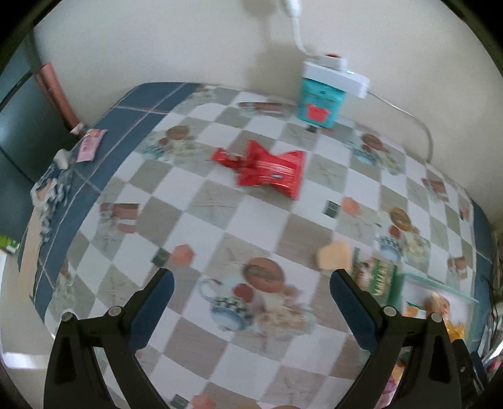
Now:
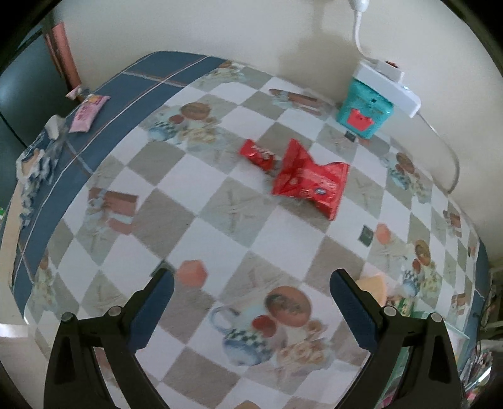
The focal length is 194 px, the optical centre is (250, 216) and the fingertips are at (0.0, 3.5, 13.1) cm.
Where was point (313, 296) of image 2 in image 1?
[284, 265]
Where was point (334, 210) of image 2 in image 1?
[294, 191]
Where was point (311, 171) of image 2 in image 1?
[266, 161]
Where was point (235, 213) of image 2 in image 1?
[212, 205]
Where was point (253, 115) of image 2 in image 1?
[224, 128]
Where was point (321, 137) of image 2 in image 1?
[283, 134]
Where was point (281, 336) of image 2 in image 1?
[259, 302]
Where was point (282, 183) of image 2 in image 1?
[245, 175]
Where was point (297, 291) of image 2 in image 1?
[269, 261]
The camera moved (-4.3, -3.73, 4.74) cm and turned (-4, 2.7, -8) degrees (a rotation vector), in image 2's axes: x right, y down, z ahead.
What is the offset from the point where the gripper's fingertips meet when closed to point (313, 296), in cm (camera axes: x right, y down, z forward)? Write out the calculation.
In image 1: (284, 265)
Lens distortion: too large to triangulate
Estimated depth ~ 18.3 cm
Right of the camera ~ 6.6 cm
Down from the camera ~ 8.4 cm
Offset = (right, down, depth) - fingertips = (6.6, 8.4, 18.3) - (0.0, 3.5, 13.1) = (6.6, 4.9, 5.2) cm
Would the fingertips close on that exact spot? no
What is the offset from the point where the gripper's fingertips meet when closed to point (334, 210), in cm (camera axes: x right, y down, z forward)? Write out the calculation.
In image 1: (294, 191)
Lens distortion: too large to triangulate
Estimated depth ~ 20.7 cm
Right of the camera ~ 9.5 cm
Down from the camera ~ -0.7 cm
Offset = (right, down, depth) - fingertips = (9.5, -0.7, 20.7) - (0.0, 3.5, 13.1) = (9.5, -4.2, 7.6) cm
Would the fingertips close on that exact spot? no
